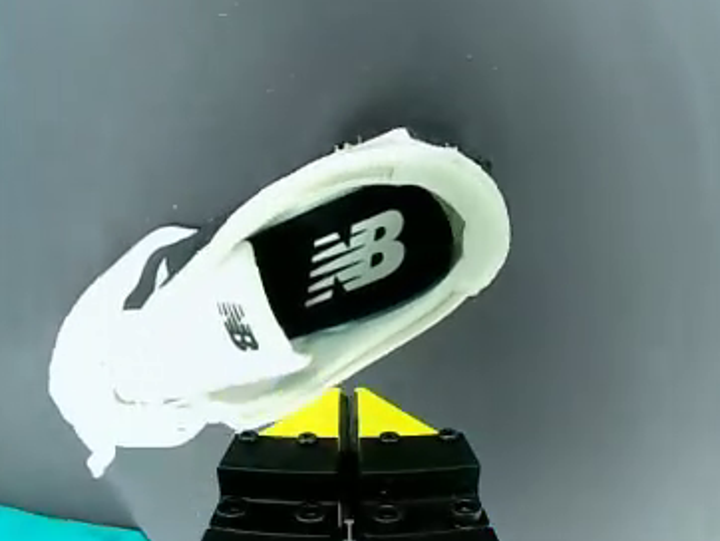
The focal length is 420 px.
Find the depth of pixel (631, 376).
10.2 inches
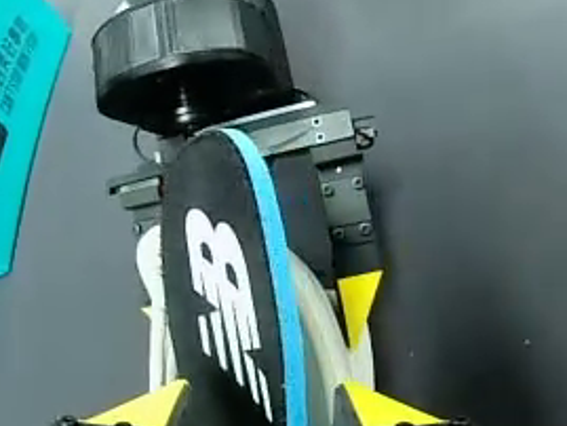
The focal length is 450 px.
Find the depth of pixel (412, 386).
8.1 inches
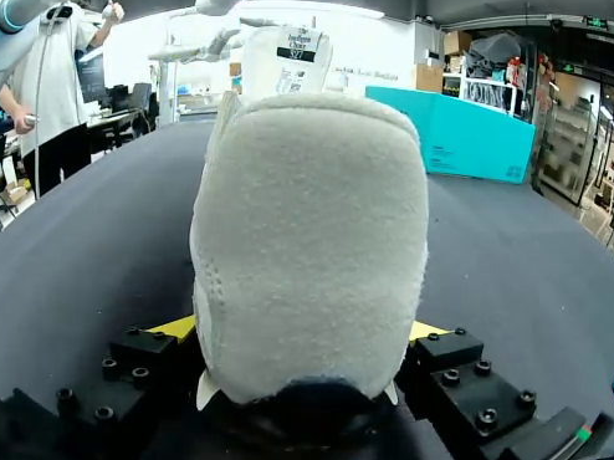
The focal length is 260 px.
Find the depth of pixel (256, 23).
46.5 inches
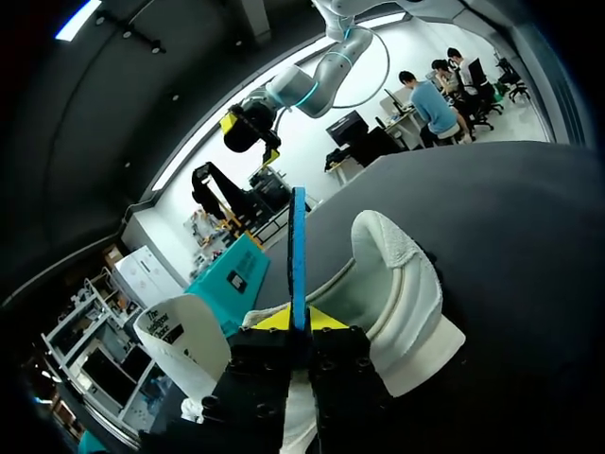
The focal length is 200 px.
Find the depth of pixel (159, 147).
99.4 inches
